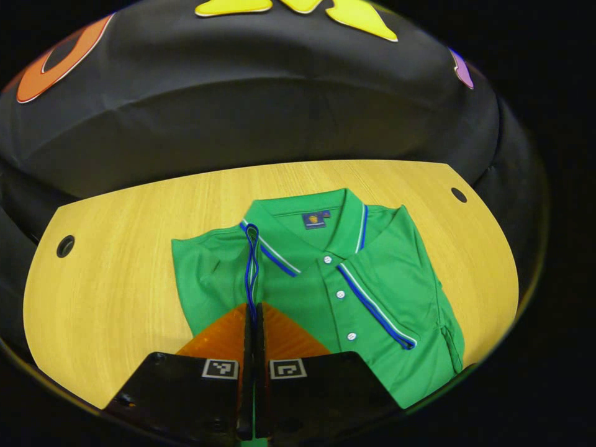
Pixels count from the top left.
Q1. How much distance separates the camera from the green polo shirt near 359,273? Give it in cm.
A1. 20.0 cm

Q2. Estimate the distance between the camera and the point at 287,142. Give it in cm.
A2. 31.2 cm

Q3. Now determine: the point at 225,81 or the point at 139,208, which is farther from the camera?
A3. the point at 139,208

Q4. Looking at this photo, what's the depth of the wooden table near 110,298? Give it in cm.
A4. 14.0 cm

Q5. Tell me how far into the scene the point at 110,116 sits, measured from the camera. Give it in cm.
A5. 15.8 cm

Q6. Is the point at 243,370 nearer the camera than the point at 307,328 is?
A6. yes

